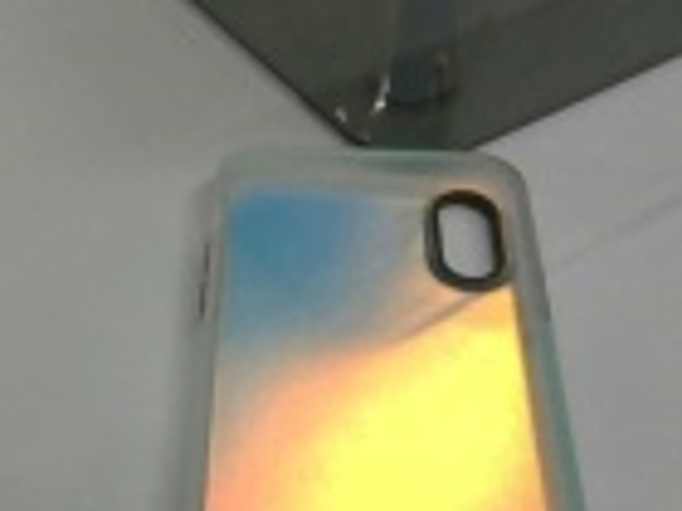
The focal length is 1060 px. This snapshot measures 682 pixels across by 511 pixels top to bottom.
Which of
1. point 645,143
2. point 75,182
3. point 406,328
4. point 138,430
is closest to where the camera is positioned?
point 138,430

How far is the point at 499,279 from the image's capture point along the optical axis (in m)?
0.254

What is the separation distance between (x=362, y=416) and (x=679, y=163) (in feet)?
0.399

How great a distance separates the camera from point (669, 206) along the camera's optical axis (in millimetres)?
281

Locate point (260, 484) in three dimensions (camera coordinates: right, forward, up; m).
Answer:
(-0.016, 0.209, -0.046)

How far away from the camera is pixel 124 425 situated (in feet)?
0.702

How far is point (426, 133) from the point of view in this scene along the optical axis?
0.901ft

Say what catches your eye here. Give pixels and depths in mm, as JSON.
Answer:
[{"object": "case", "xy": [377, 489], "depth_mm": 212}]

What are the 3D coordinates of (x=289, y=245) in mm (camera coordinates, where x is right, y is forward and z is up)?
(-13, 254, 2)

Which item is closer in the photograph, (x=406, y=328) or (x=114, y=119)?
(x=406, y=328)

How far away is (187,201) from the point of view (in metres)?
0.261

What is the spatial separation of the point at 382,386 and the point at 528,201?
0.064 m

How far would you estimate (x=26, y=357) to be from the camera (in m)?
0.222

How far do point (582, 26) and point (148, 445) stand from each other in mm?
152

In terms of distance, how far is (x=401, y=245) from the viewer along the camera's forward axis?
25.8 cm

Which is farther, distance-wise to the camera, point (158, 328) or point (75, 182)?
point (75, 182)

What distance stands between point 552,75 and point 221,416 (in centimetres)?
13.1

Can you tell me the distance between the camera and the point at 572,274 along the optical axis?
260mm
